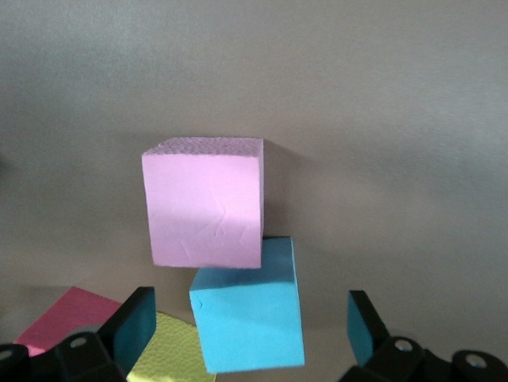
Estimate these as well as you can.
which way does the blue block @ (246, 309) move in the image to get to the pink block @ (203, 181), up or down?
up
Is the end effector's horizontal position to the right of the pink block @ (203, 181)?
Yes
